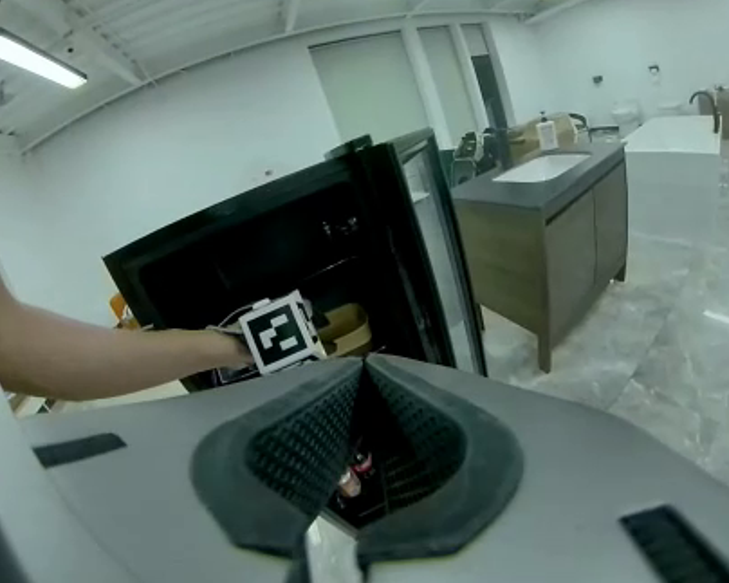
depth of the grey cabinet @ <554, 235>
Roughly is fine. 77 cm
If I'm looking through this camera, how far away is the fridge @ <246, 249>? Roughly is fine. 39 cm
What is the depth value of point <343, 98>? Roughly is fine. 303 cm
